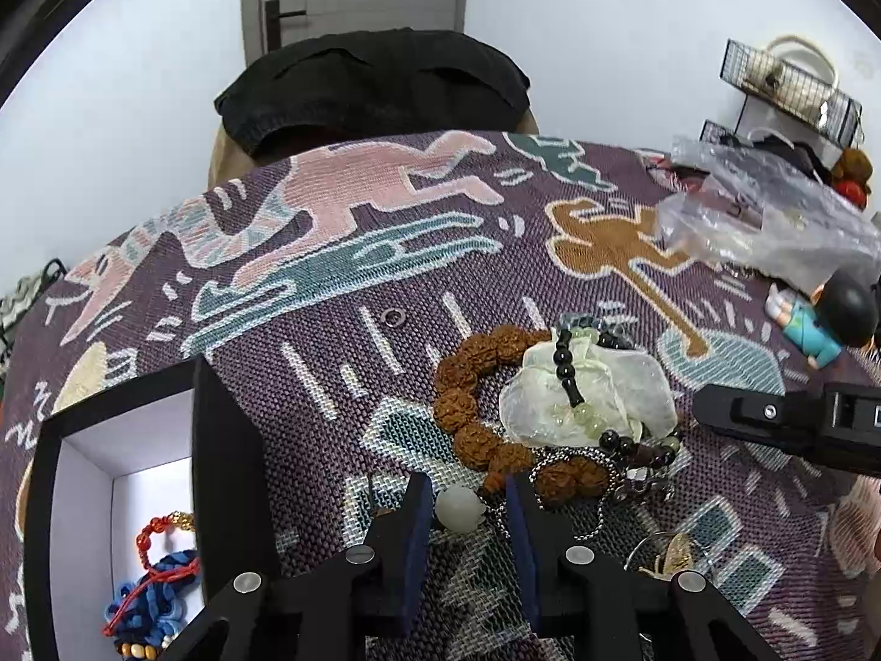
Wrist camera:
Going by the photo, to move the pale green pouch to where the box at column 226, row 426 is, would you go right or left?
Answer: Left.
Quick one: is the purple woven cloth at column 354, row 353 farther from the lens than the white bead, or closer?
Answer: Farther.
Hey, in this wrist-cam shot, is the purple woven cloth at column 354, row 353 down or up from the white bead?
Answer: Up.
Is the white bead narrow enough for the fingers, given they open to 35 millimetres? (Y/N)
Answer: Y.
